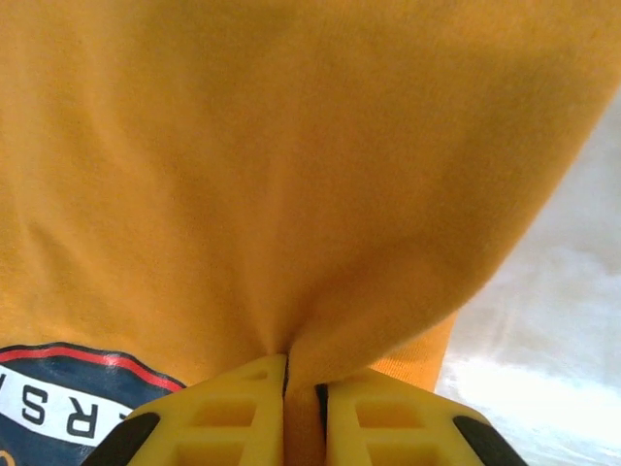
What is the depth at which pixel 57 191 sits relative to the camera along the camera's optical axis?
12.7 centimetres

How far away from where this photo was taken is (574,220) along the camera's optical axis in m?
0.098

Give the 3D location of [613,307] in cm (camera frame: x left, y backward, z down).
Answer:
(-8.3, -10.1, 1.9)

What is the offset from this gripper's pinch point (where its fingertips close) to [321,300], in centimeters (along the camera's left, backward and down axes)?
(-0.4, -0.5, -1.8)

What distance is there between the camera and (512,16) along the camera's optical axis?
8.4 cm

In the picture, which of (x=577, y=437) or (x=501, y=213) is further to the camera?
(x=577, y=437)

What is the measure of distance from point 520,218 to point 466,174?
0.054 feet

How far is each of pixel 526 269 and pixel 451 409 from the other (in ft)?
0.182

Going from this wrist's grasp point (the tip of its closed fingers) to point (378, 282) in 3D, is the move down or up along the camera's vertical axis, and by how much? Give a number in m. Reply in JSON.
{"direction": "up", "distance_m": 0.023}

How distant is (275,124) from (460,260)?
58 mm

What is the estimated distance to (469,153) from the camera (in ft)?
0.284

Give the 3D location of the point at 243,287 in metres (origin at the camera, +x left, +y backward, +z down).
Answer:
(0.018, -0.115, 0.015)

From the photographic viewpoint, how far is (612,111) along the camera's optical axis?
9.1cm

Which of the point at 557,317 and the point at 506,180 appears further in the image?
the point at 557,317

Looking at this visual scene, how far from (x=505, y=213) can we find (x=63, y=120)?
0.133m

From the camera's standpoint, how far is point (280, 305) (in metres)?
0.105

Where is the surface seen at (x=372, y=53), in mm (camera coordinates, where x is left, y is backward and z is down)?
(-16, -92, -44)

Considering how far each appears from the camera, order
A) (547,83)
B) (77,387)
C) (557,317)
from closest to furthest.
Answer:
(547,83) → (557,317) → (77,387)

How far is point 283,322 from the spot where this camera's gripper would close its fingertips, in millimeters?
16

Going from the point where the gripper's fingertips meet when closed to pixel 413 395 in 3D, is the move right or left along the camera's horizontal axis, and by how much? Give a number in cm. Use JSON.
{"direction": "right", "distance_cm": 2.0}

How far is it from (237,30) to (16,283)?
0.119 m

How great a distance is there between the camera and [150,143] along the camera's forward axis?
11.6 centimetres

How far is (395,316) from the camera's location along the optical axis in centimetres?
8.8

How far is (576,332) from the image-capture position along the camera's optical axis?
0.105 m

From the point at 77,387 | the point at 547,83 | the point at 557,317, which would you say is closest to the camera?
the point at 547,83

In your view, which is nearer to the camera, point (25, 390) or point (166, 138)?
point (166, 138)

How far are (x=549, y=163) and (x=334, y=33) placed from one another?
2.31 inches
